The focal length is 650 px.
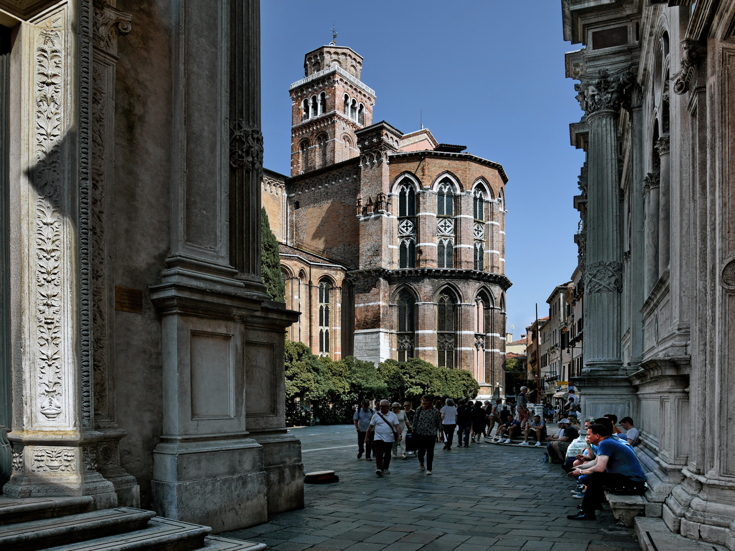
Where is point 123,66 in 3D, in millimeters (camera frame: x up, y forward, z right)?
(2089, 6457, -2430)

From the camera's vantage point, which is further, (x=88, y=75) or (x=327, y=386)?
(x=327, y=386)

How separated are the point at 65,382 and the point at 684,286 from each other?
608 cm

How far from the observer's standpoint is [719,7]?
5023 millimetres

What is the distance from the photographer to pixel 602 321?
46.2ft

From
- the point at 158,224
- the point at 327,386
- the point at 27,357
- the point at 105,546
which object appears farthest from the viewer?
the point at 327,386

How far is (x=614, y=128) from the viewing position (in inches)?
566

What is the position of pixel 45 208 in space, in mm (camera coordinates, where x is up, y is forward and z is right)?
(565, 5496, -2735)

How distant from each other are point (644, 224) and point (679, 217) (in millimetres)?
4919

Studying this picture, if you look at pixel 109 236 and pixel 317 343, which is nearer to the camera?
pixel 109 236

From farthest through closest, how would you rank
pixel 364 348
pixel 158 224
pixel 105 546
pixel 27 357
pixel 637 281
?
pixel 364 348 > pixel 637 281 > pixel 158 224 > pixel 27 357 > pixel 105 546

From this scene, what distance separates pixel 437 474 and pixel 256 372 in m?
5.66

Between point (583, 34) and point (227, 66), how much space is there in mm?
9893

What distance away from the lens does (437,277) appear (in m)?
46.7

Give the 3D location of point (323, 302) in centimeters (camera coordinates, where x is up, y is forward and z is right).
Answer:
(-199, 4797, -327)

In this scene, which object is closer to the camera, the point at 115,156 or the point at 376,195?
the point at 115,156

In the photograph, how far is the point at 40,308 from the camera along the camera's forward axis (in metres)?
5.39

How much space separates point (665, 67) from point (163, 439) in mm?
8234

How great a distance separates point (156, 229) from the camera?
21.8 feet

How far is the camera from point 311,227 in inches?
2092

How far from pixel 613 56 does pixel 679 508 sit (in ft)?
36.5

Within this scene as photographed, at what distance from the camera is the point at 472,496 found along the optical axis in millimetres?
9349

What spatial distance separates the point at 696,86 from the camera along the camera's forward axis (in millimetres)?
5710
